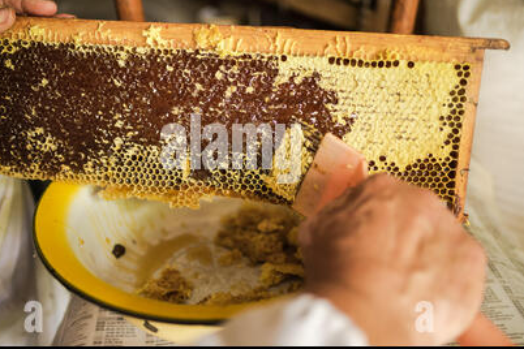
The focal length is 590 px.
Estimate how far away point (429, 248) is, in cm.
37.6
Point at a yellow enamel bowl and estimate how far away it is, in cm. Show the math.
Pixel: (117, 279)
Edges: (37, 209), (245, 307)
Span in pixels = sqrt((245 - 37)^2 + (307 - 209)^2) = 230 px
Real span: about 21.2 cm
Distance from the camera = focal length * real span / span in pixels = 590 * 21.2 / 230 = 54.4 cm
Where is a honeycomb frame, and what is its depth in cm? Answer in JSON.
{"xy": [235, 54], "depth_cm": 48.2}
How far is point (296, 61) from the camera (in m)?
0.480
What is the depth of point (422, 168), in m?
0.500
